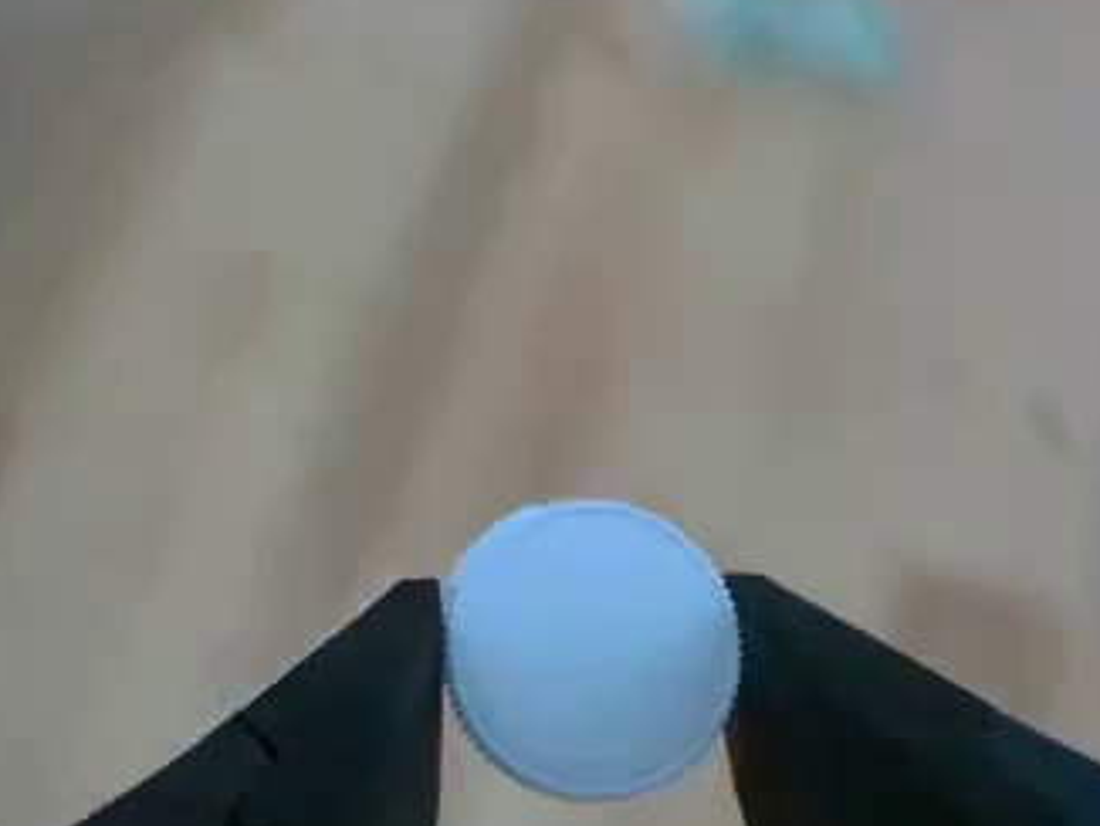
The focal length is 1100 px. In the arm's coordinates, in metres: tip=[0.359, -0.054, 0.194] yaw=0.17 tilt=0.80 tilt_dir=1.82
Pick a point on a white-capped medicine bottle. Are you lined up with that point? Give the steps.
White-capped medicine bottle: at (590, 648)
Going straight down, the gripper lands at: (579, 628)
Gap right in the image ~ 0.000 m
Gap up in the image ~ -0.006 m
Image right, in the arm's axes = (cos(yaw), sin(yaw)) = (cos(0.17), sin(0.17)) = (0.986, 0.169)
Image up, in the arm's axes = (-sin(yaw), cos(yaw)) = (-0.169, 0.986)
Move = gap right * image right + gap up * image up = 0.000 * (0.986, 0.169) + (-0.006) * (-0.169, 0.986) = (0.001, -0.006) m
New position = tip + move = (0.359, -0.054) + (0.001, -0.006) = (0.360, -0.060) m
Distance to move = sqrt(0.001**2 + (-0.006)**2) = 0.006 m
Lined up (within 0.02 m)? 0.006 < 0.02, so yes
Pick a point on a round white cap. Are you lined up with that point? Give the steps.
Round white cap: at (482, 661)
Going straight down, the gripper lands at: (579, 628)
Gap right in the image ~ -0.009 m
Gap up in the image ~ -0.007 m
Image right, in the arm's axes = (cos(yaw), sin(yaw)) = (cos(0.17), sin(0.17)) = (0.986, 0.169)
Image up, in the arm's axes = (-sin(yaw), cos(yaw)) = (-0.169, 0.986)
Move = gap right * image right + gap up * image up = -0.009 * (0.986, 0.169) + (-0.007) * (-0.169, 0.986) = (-0.008, -0.008) m
New position = tip + move = (0.359, -0.054) + (-0.008, -0.008) = (0.351, -0.062) m
Distance to move = sqrt((-0.008)**2 + (-0.008)**2) = 0.011 m
Lined up (within 0.02 m)? 0.011 < 0.02, so yes
